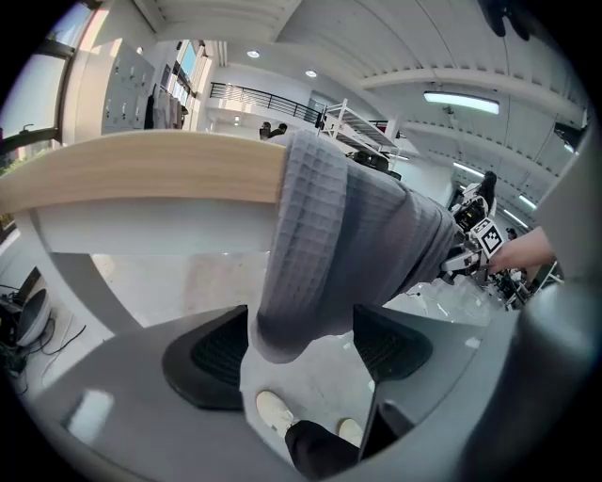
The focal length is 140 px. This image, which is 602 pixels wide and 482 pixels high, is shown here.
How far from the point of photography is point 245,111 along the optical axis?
5.384 metres

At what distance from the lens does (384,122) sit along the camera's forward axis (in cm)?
513.7

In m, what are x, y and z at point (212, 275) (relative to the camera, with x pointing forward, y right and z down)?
(0.831, -0.566, 0.236)

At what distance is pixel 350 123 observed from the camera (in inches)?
95.01

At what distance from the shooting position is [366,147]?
7.806 ft

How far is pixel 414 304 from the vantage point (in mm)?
1076

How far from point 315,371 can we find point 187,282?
86.9 cm

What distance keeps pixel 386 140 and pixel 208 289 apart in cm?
402.9

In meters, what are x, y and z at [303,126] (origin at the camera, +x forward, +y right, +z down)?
(6.986, 0.263, -6.551)

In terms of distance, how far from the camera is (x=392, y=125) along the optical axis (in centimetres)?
273.4

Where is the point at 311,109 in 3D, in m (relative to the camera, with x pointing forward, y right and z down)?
(6.490, 0.749, -7.480)

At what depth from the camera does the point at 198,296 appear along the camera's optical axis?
2.253 ft

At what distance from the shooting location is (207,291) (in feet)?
2.396

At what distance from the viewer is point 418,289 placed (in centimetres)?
128.3
